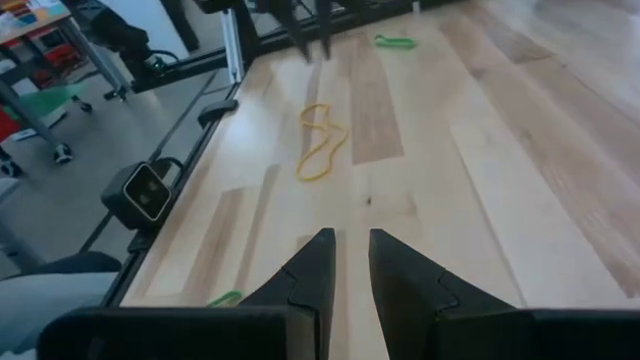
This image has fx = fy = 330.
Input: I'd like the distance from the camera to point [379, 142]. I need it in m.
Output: Around 0.315 m.
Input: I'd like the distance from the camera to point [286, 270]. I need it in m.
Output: Around 0.074 m.
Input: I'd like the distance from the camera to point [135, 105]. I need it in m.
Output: Around 3.460 m.
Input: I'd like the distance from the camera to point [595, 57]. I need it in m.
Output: Around 0.316 m.
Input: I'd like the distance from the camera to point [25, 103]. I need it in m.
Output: Around 2.766 m.
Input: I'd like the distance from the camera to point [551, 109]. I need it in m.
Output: Around 0.277 m.
